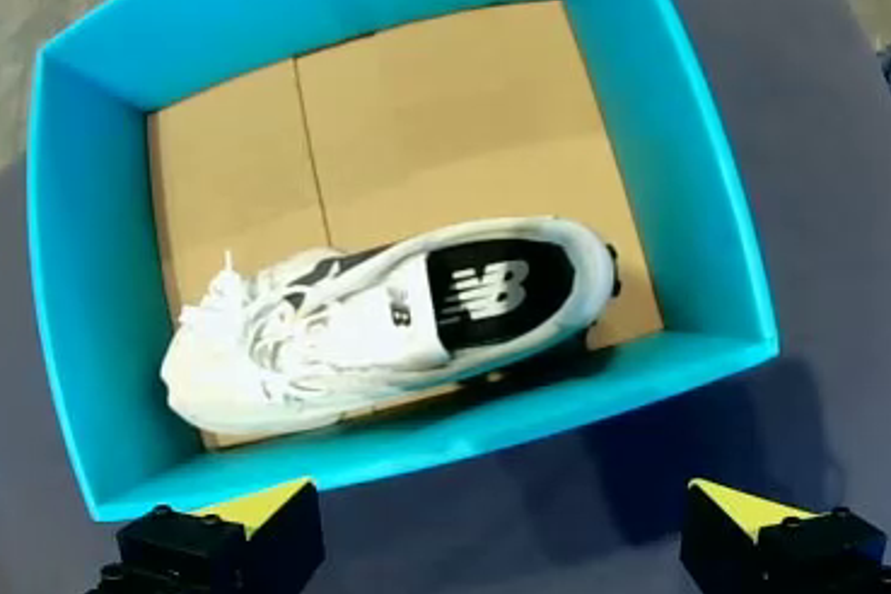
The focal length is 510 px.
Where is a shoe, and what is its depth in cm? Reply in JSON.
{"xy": [329, 336], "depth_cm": 24.2}
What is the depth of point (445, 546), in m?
0.342
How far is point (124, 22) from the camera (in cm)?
21.8
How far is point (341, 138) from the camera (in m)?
0.338
